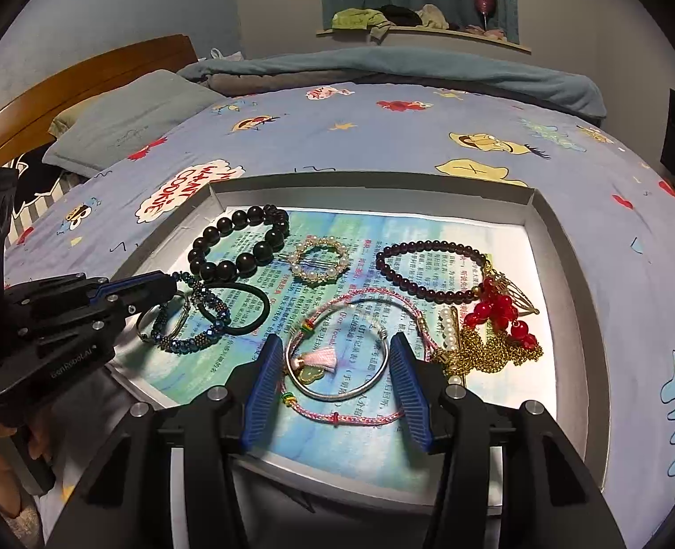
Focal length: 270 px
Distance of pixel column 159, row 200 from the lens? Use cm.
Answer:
30.9 cm
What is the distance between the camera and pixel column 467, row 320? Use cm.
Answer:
13.2 cm
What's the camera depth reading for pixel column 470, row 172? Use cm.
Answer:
25.2 cm
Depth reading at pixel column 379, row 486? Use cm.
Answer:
8.3 cm
